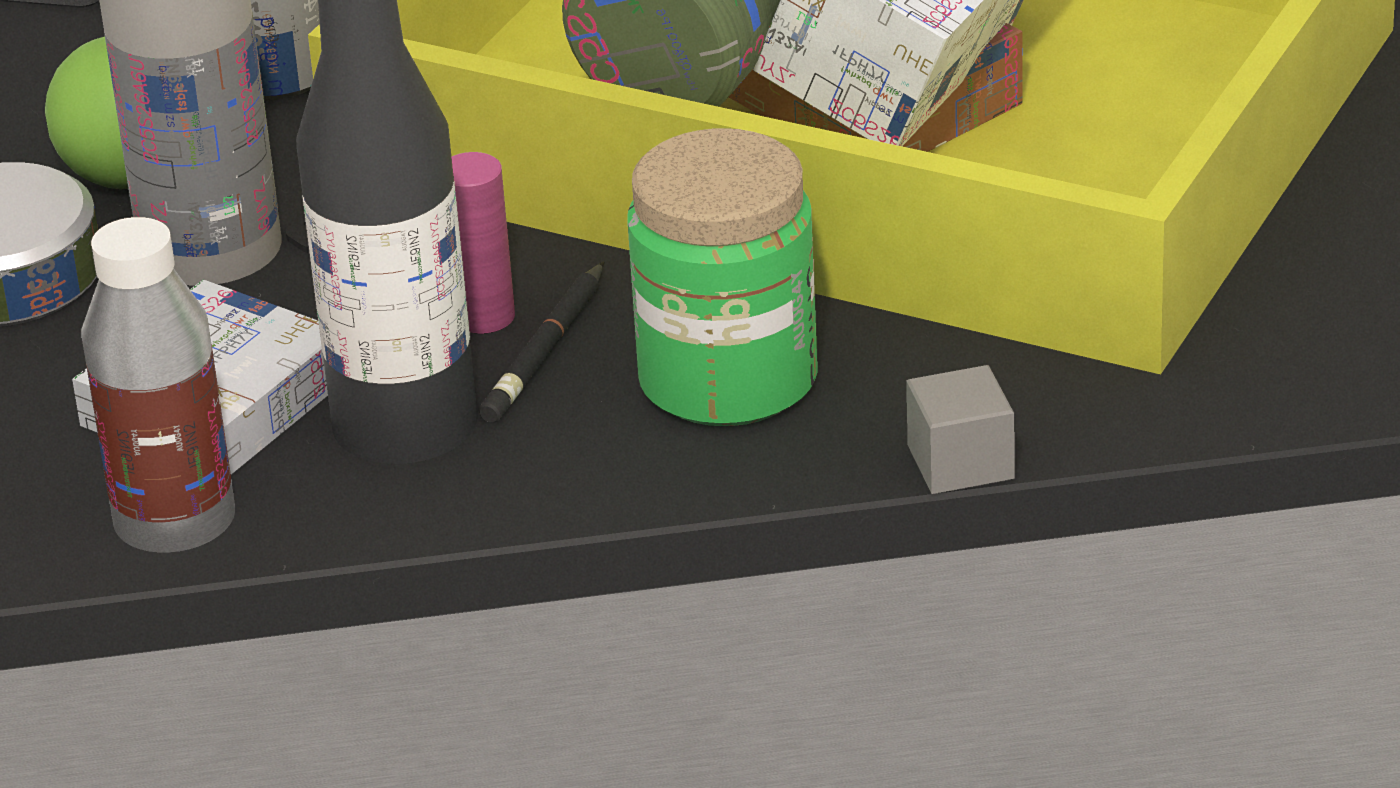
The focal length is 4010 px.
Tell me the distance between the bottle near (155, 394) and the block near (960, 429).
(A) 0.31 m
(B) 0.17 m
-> A
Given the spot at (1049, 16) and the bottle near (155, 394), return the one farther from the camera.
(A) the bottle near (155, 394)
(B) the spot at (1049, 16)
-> B
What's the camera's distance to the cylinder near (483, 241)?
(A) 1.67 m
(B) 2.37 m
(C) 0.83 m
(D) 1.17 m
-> A
